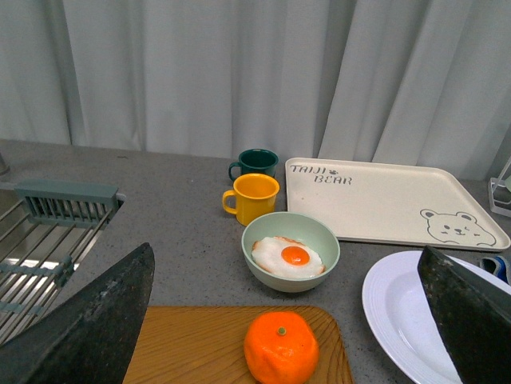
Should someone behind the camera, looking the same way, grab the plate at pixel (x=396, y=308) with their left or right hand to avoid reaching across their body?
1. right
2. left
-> 1. right
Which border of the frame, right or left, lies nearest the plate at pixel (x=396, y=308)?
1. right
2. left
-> 1. right
